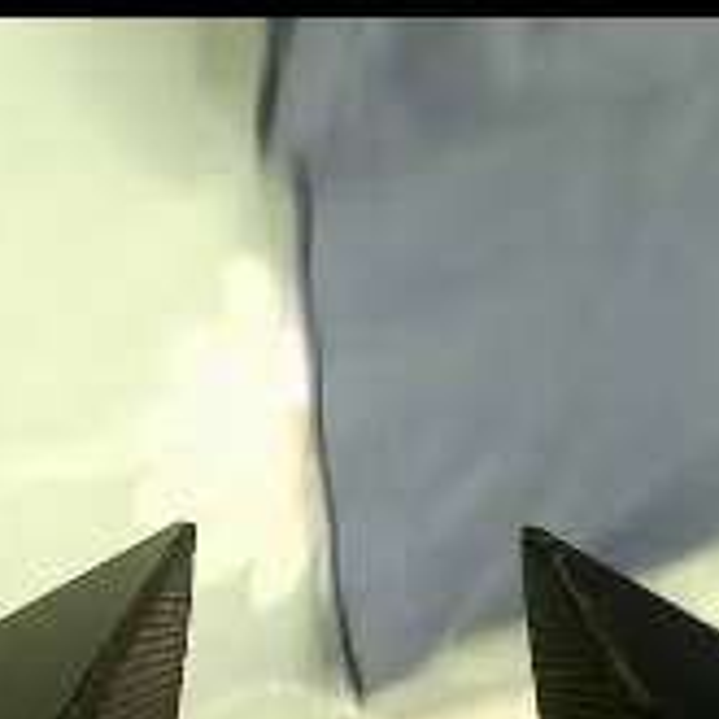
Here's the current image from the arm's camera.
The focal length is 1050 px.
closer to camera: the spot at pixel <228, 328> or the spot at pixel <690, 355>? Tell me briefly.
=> Closer: the spot at pixel <228, 328>
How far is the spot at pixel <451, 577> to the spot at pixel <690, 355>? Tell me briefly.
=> They're about 3.7 inches apart.
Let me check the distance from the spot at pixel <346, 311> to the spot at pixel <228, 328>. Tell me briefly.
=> About 1.1 inches.
